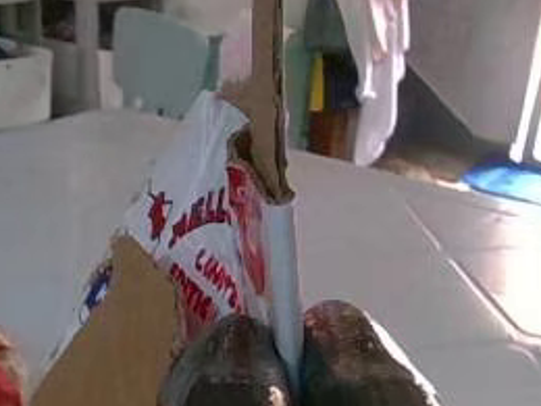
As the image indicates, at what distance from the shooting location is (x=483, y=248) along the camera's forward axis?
545 mm

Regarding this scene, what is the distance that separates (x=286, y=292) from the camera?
0.292ft

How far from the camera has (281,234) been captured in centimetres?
9.2

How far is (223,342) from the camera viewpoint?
0.08 metres

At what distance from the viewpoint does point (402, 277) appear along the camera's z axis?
0.49 m

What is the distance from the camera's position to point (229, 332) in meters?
0.09

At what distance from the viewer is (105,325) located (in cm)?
15.2

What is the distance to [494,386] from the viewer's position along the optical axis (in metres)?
0.39

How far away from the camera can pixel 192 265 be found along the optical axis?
0.14m
